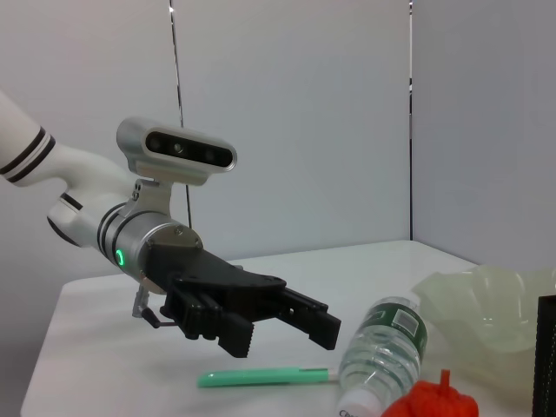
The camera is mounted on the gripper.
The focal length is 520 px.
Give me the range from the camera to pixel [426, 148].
899 mm
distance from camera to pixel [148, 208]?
450 mm
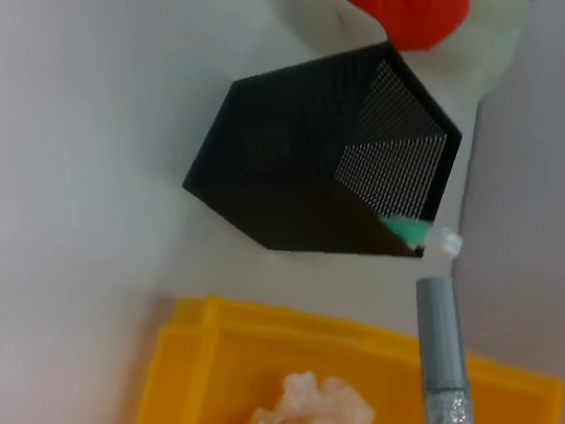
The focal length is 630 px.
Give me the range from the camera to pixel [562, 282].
439 mm
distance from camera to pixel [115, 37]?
312 mm
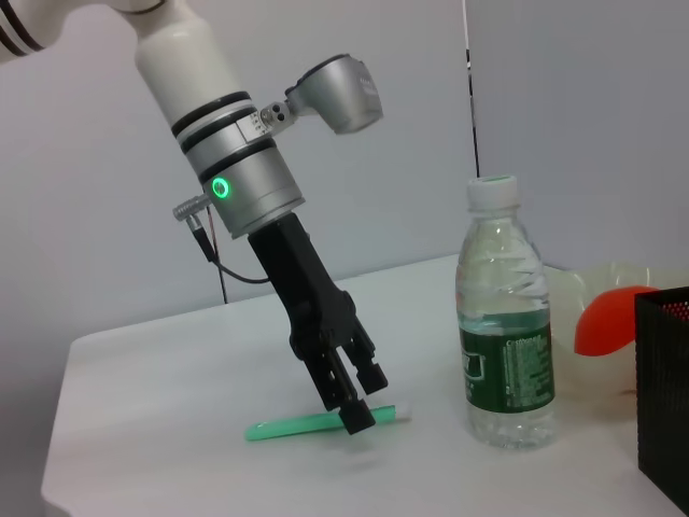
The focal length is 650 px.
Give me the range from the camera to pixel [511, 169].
894 mm
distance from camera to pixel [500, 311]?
411 mm
